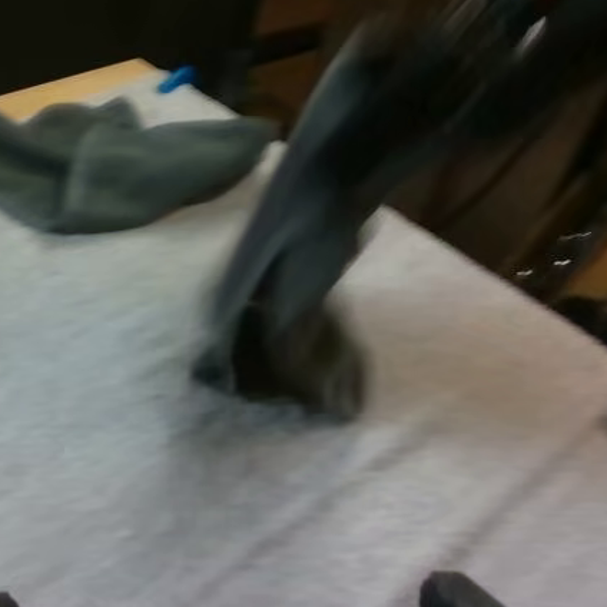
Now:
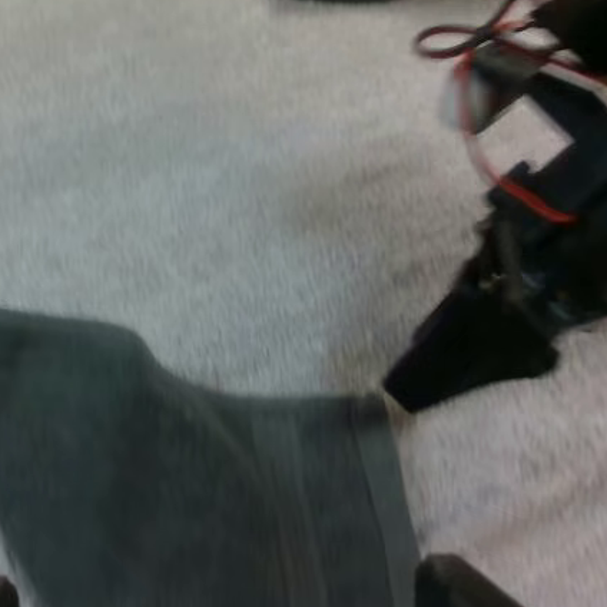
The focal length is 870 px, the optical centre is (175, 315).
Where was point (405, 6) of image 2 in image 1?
[159, 227]
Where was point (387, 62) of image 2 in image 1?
[150, 274]
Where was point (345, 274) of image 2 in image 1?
[140, 462]
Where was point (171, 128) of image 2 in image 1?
out of view
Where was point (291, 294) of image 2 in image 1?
[92, 490]
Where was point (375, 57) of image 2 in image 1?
[139, 272]
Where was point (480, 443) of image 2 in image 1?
[287, 593]
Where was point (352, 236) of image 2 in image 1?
[142, 427]
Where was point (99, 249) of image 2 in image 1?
out of view
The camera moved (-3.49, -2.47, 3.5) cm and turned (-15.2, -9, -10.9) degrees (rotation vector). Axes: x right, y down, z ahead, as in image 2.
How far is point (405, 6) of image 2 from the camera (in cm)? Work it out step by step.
In image 1: (159, 227)
Lens distortion: small
Without the rotation = (159, 227) rotated by (15.2, 9, 10.9) degrees = (342, -8)
Disparity in x = 342 - 405 = -63 px
Pixels from centre = 342 - 175 = 167 px
Depth = (focal length * move right - pixels from centre * move ahead) / disparity = (870 * (-3.49) - 167 * 3.5) / (-63) = (-3036.3 - 584.5) / (-63) = -3620.8 / (-63) = 57.5 cm
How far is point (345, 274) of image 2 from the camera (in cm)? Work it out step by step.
In image 1: (140, 462)
Lens distortion: small
Without the rotation = (140, 462) rotated by (15.2, 9, 10.9) degrees = (272, 234)
Disparity in x = 272 - 345 = -73 px
Pixels from centre = 272 - 175 = 97 px
Depth = (focal length * move right - pixels from centre * move ahead) / disparity = (870 * (-3.49) - 97 * 3.5) / (-73) = (-3036.3 - 339.5) / (-73) = -3375.8 / (-73) = 46.2 cm
